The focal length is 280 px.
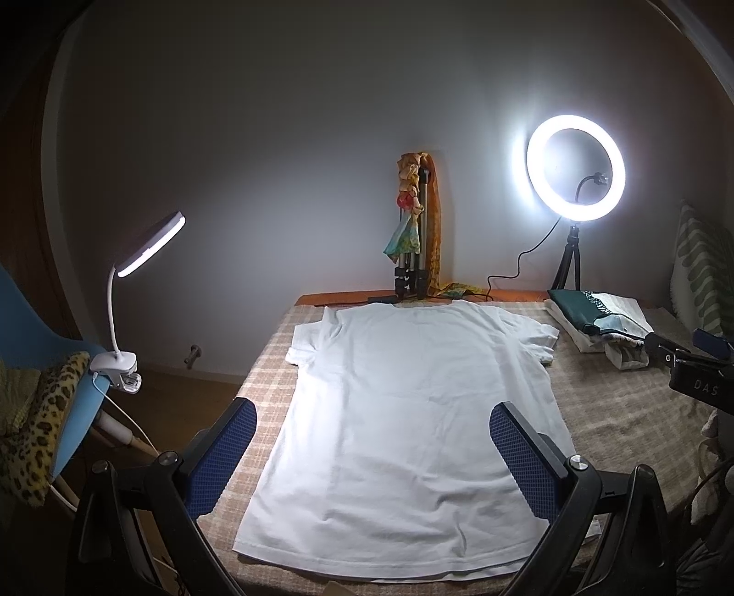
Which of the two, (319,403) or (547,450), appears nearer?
(547,450)

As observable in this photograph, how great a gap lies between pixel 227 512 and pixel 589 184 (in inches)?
35.76

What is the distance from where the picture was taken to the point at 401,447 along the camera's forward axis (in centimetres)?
31.3

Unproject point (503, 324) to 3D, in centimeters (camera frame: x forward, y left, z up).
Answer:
(53.4, -27.5, -1.9)

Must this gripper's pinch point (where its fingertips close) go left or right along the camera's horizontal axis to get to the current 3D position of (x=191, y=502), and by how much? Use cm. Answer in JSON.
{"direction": "left", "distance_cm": 5.0}

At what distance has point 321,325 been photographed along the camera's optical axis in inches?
23.20

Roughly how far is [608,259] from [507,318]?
418 millimetres

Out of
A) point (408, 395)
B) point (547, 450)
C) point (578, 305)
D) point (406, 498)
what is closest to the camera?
point (547, 450)

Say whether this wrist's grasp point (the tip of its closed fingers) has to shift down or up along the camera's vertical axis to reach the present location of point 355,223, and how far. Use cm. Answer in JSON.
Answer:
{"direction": "up", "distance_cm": 24.8}

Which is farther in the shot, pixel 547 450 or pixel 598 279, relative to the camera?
pixel 598 279

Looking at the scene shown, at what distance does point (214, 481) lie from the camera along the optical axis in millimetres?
68

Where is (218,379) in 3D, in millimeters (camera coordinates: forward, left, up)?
(938, 574, -245)

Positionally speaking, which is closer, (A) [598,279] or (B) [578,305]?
(B) [578,305]

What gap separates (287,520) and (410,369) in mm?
286

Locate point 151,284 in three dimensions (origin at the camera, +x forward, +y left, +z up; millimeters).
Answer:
(748, 748, 103)

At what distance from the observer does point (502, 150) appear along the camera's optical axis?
1.642 ft

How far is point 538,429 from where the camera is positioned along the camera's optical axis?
307 mm

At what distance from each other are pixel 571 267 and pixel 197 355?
1223mm

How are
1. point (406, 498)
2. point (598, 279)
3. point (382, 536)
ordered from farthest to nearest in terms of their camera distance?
point (598, 279) > point (406, 498) > point (382, 536)

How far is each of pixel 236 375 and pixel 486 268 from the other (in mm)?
876

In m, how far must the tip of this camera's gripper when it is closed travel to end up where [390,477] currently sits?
0.208

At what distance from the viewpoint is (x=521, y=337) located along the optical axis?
491 millimetres

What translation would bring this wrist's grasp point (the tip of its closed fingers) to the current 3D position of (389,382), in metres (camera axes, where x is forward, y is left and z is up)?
(0.284, -0.029, -0.066)

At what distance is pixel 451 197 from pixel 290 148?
15.13 inches

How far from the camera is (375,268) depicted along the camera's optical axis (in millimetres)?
682

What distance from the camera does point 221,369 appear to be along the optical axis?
91.0 cm

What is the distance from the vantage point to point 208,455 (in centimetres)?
6.9
